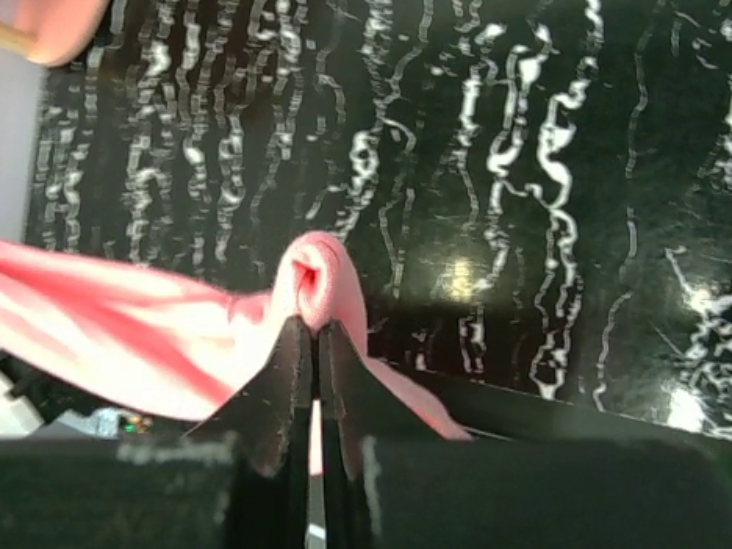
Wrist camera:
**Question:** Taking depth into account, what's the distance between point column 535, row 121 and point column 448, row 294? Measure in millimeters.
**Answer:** 155 mm

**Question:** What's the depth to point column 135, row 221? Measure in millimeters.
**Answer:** 710 mm

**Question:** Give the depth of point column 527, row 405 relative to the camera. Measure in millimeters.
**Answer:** 484 mm

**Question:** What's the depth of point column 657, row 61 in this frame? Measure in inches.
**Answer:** 17.6 in

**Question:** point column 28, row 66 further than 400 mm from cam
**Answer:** Yes

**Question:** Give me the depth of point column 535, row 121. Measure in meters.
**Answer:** 0.487 m

